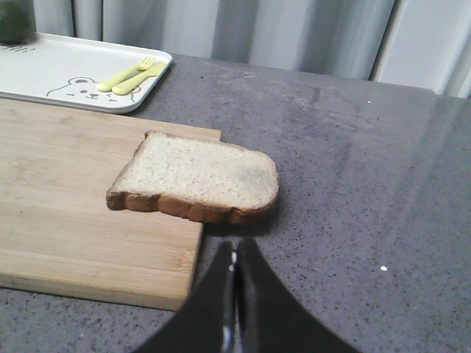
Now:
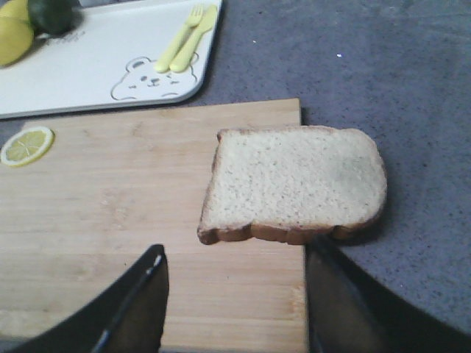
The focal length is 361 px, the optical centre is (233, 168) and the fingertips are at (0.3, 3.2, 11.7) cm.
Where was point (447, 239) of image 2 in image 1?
[317, 243]
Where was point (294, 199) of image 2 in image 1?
[203, 185]
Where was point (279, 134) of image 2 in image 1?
[200, 143]
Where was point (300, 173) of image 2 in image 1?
[212, 170]
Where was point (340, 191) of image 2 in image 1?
[241, 187]
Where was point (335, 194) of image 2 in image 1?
[237, 188]
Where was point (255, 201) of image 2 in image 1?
[168, 180]
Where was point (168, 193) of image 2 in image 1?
[83, 168]
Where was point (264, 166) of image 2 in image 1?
[182, 160]
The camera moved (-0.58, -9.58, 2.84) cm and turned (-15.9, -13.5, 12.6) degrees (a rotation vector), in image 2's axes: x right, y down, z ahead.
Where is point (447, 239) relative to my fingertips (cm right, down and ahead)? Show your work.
Same point in image 1: (317, 243)
Lens distortion: small
With the camera's turn undone = (317, 243) rotated by (15.9, 13.5, -12.6) degrees = (417, 113)
Parallax in y = 113 - 239 = -126 px
Pixels from centre = 113 - 168 = -55 px
Depth = (focal length × move down - pixels from centre × move ahead) / parallax = (361 × (-9.58) - (-55) × 2.84) / (-126) = (-3458.38 - (-156.2)) / (-126) = -3302.18 / (-126) = 26.2 cm
Right of the camera = (x - centre x) × depth / focal length = (447 - 233) × 26.2 / 361 = 15.5 cm
Down from the camera = (y - centre y) × depth / focal length = (239 - 168) × 26.2 / 361 = 5.2 cm
From the fingertips = (right, down, depth) - fingertips = (15.5, 5.2, 26.2) - (0.3, 3.2, 11.7) = (15.2, 2.0, 14.5) cm
Between the fingers? no
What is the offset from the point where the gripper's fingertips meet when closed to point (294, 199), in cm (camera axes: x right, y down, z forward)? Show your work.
Same point in image 1: (203, 185)
Lens distortion: small
With the camera's turn undone = (203, 185) rotated by (15.9, 13.5, -12.6) degrees = (282, 80)
Parallax in y = 80 - 199 = -119 px
Pixels from centre = 80 - 168 = -88 px
Depth = (focal length × move down - pixels from centre × move ahead) / parallax = (361 × (-9.58) - (-88) × 2.84) / (-119) = (-3458.38 - (-249.92)) / (-119) = -3208.46 / (-119) = 27.0 cm
Right of the camera = (x - centre x) × depth / focal length = (294 - 233) × 27.0 / 361 = 4.6 cm
Down from the camera = (y - centre y) × depth / focal length = (199 - 168) × 27.0 / 361 = 2.3 cm
From the fingertips = (right, down, depth) - fingertips = (4.6, 2.3, 27.0) - (0.3, 3.2, 11.7) = (4.3, -0.9, 15.3) cm
Between the fingers? no
